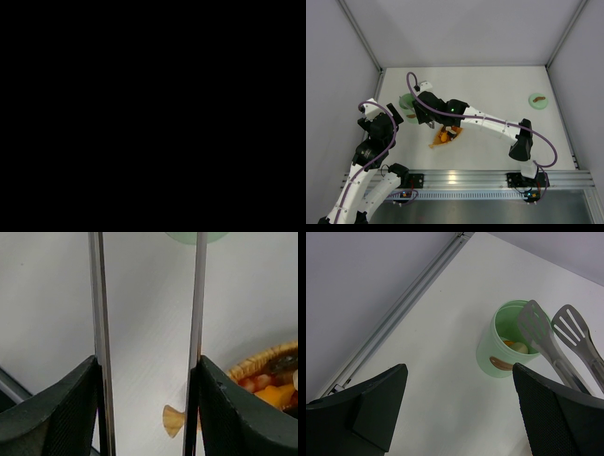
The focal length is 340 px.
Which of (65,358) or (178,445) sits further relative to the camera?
(65,358)

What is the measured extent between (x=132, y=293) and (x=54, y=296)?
0.344ft

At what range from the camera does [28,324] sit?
0.44 meters

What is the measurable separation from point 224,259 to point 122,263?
0.397ft

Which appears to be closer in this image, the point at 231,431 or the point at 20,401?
the point at 231,431

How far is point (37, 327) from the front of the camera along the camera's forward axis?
436 mm

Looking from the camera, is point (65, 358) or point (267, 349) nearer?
point (267, 349)

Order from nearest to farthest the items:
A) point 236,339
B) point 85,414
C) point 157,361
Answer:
point 85,414, point 236,339, point 157,361

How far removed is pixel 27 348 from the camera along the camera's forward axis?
1.445ft

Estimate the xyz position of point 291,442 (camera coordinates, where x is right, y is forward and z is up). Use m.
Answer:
(0.028, 0.066, -0.019)

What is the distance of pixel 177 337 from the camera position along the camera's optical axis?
38.8 cm

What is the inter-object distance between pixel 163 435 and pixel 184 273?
18.7cm

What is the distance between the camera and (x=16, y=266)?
1.452 ft

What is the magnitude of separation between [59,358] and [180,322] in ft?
0.53

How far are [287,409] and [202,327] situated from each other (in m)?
0.12

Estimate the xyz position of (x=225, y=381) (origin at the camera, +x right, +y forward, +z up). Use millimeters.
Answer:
(26, 116, -13)

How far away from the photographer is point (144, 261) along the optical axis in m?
0.40

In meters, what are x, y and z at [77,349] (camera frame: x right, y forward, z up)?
(-0.088, 0.421, -0.006)

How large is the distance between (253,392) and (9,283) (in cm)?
33.6

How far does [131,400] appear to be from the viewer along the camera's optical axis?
0.41 m

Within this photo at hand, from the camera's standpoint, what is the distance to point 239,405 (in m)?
0.10

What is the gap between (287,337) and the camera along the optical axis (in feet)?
1.17

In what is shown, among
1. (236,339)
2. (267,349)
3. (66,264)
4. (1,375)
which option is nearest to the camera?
(267,349)
